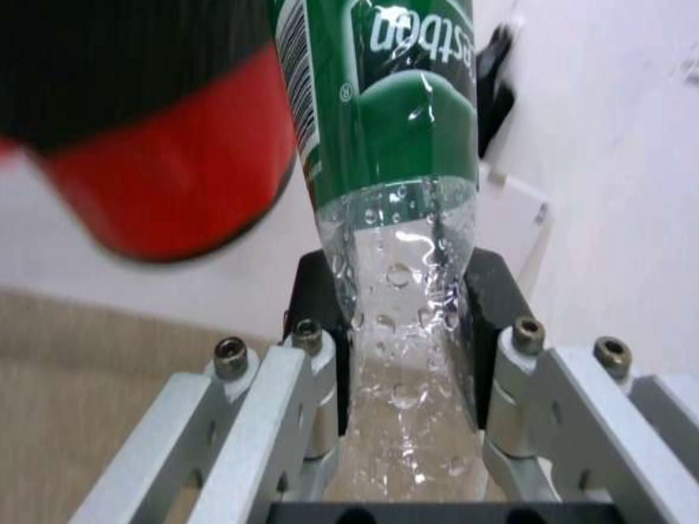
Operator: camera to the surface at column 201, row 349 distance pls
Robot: The camera is 27.2 in from the surface at column 201, row 349.
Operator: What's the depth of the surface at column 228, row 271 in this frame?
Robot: Around 26.4 in.
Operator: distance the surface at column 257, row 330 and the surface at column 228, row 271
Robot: Roughly 4.6 in.
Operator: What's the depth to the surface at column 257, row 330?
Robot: 29.2 in from the camera.
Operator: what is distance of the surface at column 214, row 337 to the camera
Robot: Depth: 28.1 in.
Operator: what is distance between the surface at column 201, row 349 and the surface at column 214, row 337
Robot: Around 1.2 in, point to point.
